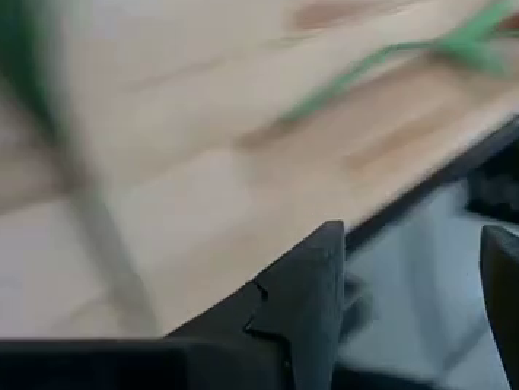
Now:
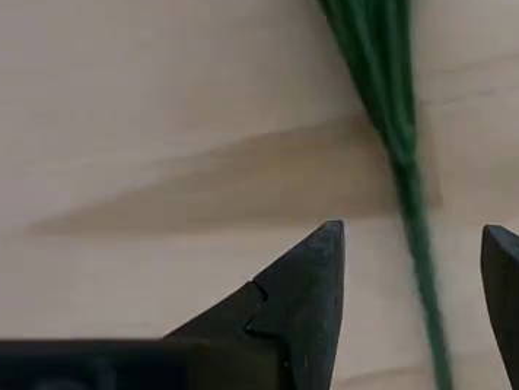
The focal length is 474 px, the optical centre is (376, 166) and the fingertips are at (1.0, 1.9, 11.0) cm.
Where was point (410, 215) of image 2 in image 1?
[79, 194]
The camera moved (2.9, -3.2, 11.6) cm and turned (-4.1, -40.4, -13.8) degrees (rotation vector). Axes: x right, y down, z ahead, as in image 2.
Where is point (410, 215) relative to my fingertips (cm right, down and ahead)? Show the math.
In image 1: (79, 194)
Lens distortion: small
Corrected for the turn = (79, 194) rotated by (4.1, 40.4, 13.8) degrees = (448, 134)
Disparity in y = 134 - 215 = -81 px
Pixels from centre = 134 - 166 = -32 px
Depth = (focal length × move down - pixels from centre × move ahead) / disparity = (474 × (-3.2) - (-32) × 11.6) / (-81) = (-1516.8 - (-371.2)) / (-81) = -1145.6 / (-81) = 14.1 cm
Right of the camera = (x - centre x) × depth / focal length = (410 - 376) × 14.1 / 474 = 1.0 cm
Down from the camera = (y - centre y) × depth / focal length = (215 - 166) × 14.1 / 474 = 1.5 cm
From the fingertips = (right, down, depth) - fingertips = (1.0, 1.5, 14.1) - (1.0, 1.9, 11.0) = (0.0, -0.4, 3.1) cm
Between the fingers? no
